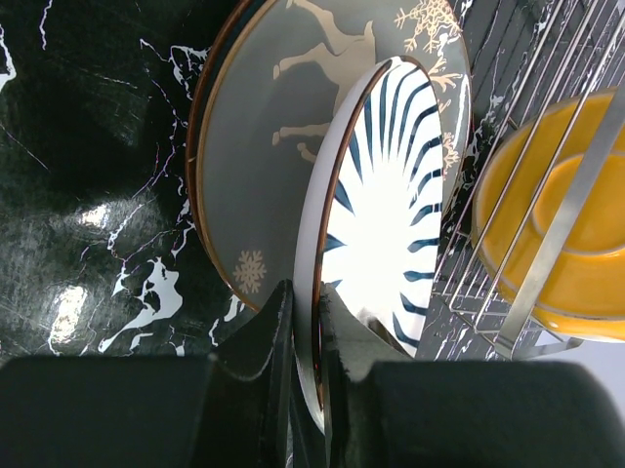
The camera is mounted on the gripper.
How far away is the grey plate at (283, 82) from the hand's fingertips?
0.102m.
